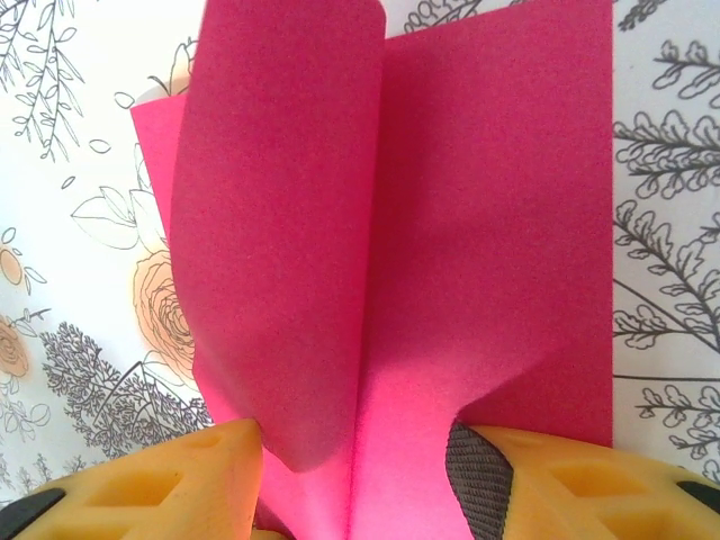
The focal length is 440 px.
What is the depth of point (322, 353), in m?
0.081
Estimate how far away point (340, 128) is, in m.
0.066
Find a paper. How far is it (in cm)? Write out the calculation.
Location: (493, 194)
Edge pixels: (175, 270), (611, 268)
Apparent span = sqrt((611 - 175)^2 + (270 - 268)^2) = 436 px
Actual span: about 7.3 cm
Depth = focal length * actual span / apparent span = 440 * 7.3 / 436 = 7.4 cm
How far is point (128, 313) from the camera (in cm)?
12.4
